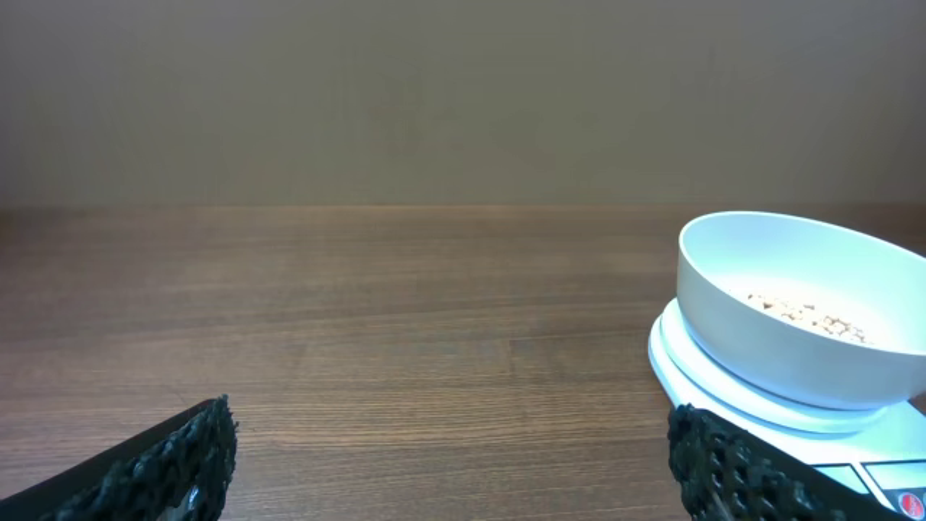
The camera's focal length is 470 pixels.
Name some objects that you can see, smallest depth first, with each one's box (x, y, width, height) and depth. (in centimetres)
1. white kitchen scale: [650, 300, 276, 221], 27.1 cm
2. white bowl: [677, 211, 249, 199], 33.0 cm

